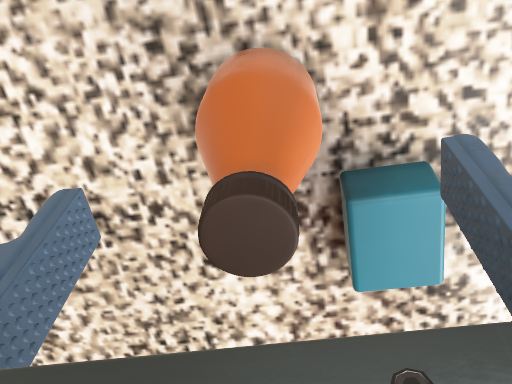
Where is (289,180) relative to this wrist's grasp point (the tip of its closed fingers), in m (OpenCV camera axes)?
(0.010, -0.003, 0.001)

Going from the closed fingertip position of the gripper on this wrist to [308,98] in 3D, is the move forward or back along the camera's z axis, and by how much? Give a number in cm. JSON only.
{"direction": "forward", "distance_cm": 3.3}

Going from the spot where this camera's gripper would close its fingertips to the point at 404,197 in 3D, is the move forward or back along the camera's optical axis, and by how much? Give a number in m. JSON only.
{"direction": "forward", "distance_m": 0.066}

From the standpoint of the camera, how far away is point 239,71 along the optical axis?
186 millimetres

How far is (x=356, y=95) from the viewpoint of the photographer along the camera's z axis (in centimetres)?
22.9

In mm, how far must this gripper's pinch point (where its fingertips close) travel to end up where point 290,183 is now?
11

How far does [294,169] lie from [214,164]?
0.026 meters

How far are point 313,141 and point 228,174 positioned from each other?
0.154 feet

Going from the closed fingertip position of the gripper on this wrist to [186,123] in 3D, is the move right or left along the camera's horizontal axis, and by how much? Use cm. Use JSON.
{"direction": "left", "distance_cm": 3.5}

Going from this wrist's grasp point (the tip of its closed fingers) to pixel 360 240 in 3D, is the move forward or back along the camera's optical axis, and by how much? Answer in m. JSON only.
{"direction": "forward", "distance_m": 0.078}

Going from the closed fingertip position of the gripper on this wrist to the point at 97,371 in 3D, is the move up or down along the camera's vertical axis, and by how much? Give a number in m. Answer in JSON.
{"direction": "down", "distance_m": 0.025}

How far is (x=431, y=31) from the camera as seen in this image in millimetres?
213

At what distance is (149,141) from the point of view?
0.804 feet

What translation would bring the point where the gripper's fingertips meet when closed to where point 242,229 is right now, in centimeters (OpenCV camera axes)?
(-0.5, 1.0, -2.2)

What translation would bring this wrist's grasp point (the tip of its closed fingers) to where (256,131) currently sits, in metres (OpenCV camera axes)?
(-0.001, -0.019, 0.006)

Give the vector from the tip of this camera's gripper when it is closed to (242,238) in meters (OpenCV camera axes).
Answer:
(-0.005, 0.013, -0.021)

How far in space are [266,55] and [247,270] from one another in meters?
0.104

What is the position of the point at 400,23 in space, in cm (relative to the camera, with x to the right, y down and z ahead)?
(6.3, -7.4, 21.2)

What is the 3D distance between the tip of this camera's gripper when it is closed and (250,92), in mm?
41

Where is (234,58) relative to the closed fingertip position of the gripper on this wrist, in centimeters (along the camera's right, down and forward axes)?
(-1.0, -5.7, 5.7)
